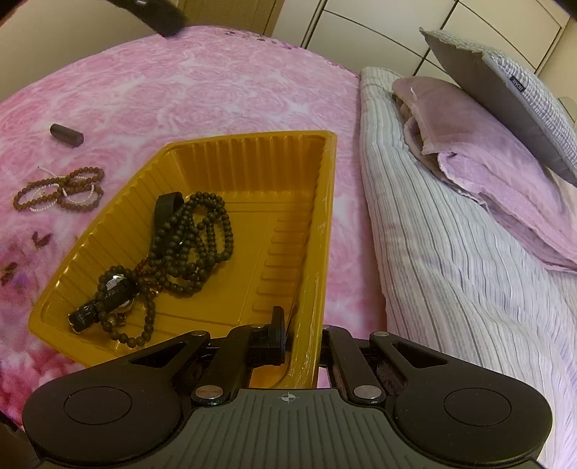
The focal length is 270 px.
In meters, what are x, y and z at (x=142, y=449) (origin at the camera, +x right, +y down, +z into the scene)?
(-0.027, 0.038, 0.035)

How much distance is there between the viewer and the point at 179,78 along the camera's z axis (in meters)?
0.503

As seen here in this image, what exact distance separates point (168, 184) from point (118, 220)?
102mm

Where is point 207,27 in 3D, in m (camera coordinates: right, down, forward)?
(-0.361, -0.991, 0.858)

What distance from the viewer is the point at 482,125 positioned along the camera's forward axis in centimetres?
31.4

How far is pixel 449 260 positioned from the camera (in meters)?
0.234

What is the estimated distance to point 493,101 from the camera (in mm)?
307

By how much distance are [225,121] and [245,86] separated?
204 millimetres

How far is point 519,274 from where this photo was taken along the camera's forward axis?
0.240 metres

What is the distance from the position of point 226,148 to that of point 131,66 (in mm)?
527

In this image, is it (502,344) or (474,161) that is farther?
(474,161)

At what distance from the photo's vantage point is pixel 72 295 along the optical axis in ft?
0.466

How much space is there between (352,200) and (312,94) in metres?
0.424

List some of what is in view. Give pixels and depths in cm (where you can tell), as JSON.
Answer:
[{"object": "purple pillow", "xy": [497, 162], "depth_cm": 30.2}, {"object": "small dark cylinder", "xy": [66, 135]}, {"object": "striped grey duvet", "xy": [450, 252], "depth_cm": 23.9}, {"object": "yellow ribbed tray", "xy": [299, 169], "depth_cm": 25.1}, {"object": "grey pillow", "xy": [505, 90]}, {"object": "long dark bead necklace", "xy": [196, 241]}]

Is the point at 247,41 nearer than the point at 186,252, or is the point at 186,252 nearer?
the point at 186,252

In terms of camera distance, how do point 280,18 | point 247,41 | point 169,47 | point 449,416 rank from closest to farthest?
point 449,416 < point 169,47 < point 247,41 < point 280,18

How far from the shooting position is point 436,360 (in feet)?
0.218

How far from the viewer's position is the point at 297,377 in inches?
3.36
